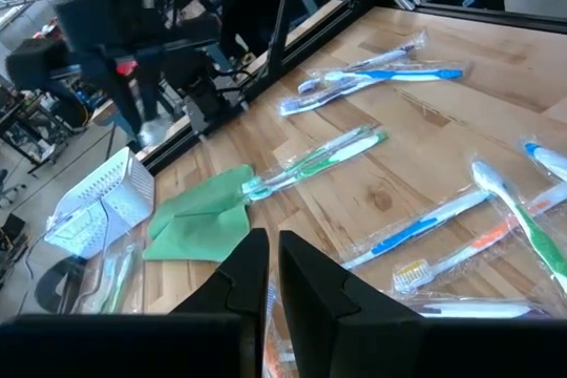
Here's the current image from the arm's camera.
[INFO] the green cloth located at 201,226/the white perforated basket located at 117,190 closer to camera: the green cloth
[INFO] true width of the white perforated basket located at 117,190: 21 cm
[INFO] sensor-to-toothbrush located at 474,198 distance: 28 cm
